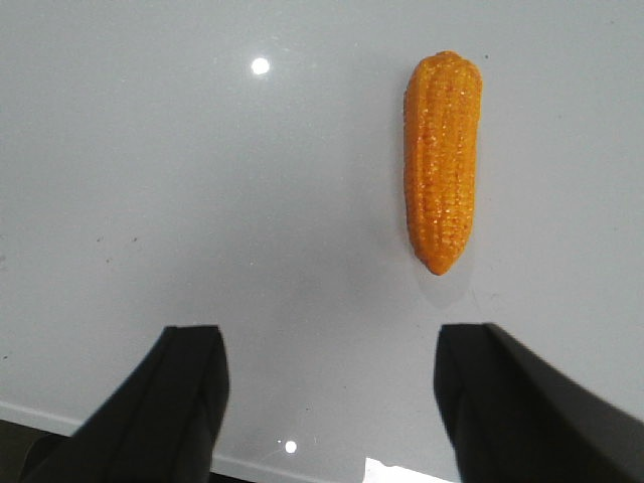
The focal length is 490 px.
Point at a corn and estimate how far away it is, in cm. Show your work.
Location: (446, 85)
Opposite edges: (431, 271), (445, 52)
Size in the image = √((445 - 431)² + (271 - 52)²) = 219 px
Actual size ≈ 13.6 cm
Distance from the camera = focal length × actual size / size in the image = 490 × 13.6 / 219 = 30.4 cm
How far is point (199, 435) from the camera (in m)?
0.089
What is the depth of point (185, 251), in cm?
31.9
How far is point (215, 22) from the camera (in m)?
0.359
